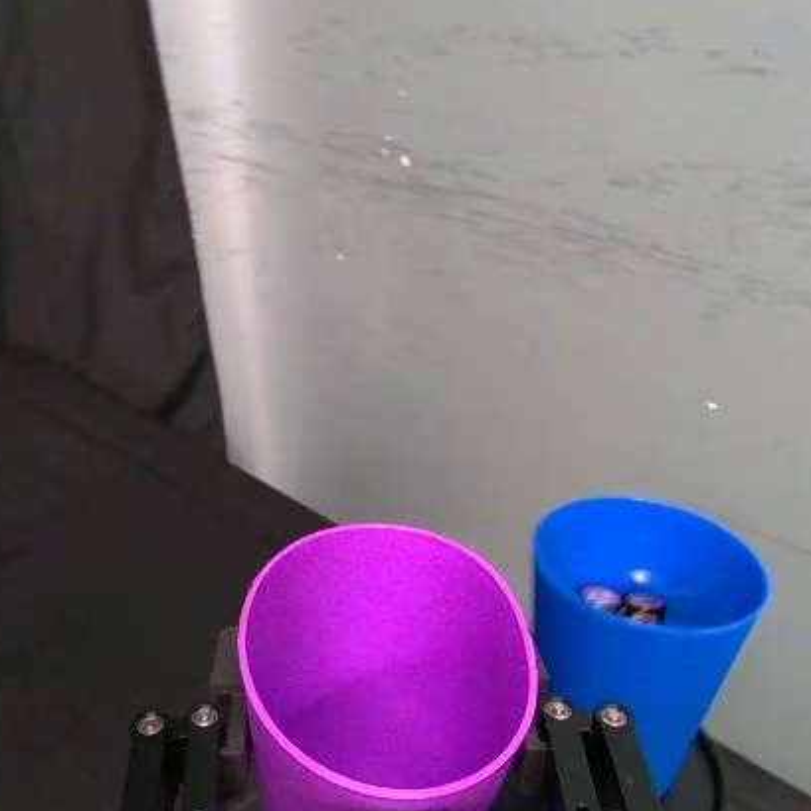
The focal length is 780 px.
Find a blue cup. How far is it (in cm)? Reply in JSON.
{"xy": [624, 542], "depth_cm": 25.2}
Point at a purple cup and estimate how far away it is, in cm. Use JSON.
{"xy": [386, 649], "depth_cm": 17.0}
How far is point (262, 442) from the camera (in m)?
1.080
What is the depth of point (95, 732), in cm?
37.9
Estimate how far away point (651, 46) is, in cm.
53.8
